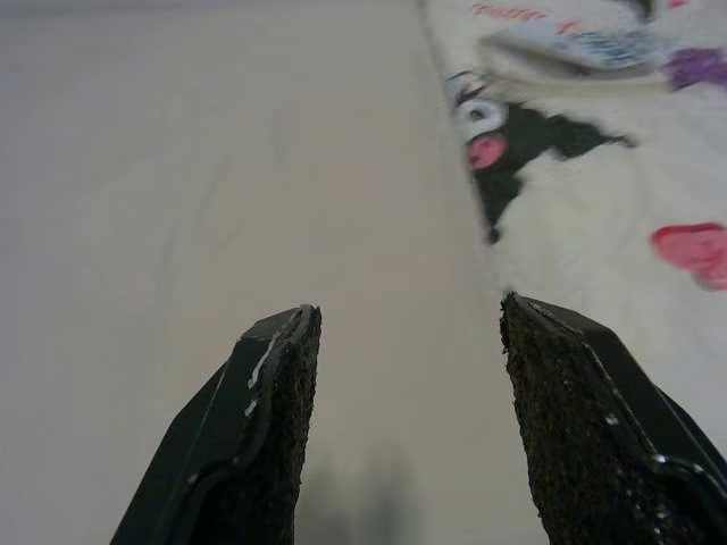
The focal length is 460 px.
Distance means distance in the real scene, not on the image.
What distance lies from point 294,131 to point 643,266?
1.221 ft

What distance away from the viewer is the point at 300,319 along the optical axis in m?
0.095

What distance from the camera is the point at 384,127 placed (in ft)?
1.685

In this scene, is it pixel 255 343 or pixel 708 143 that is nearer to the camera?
pixel 255 343

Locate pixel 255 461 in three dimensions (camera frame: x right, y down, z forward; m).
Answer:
(-0.015, 0.026, 0.062)

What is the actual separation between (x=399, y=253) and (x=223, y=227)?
169 millimetres

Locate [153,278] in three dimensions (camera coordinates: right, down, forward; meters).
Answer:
(-0.186, 0.004, 0.402)

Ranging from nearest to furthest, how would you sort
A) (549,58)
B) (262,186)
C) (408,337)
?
(408,337), (262,186), (549,58)

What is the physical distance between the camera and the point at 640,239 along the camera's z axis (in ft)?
1.222

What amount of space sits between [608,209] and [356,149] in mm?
254

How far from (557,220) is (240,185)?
30.6 centimetres

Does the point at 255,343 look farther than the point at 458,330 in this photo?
No

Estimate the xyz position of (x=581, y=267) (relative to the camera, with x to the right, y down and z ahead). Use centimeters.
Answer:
(16.9, -0.5, 36.1)

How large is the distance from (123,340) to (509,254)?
1.068 feet

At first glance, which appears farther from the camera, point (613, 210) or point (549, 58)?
point (549, 58)

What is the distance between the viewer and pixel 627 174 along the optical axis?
417 millimetres

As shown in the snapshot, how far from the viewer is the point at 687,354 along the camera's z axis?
31.1cm

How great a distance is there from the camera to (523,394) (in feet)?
0.309

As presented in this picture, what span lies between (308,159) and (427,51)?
0.255 metres

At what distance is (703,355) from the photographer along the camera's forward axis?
31.0 cm

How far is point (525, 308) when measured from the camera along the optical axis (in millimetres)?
95

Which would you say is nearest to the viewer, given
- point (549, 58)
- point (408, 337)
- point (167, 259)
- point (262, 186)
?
point (408, 337)

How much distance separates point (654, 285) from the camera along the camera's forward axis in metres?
0.345
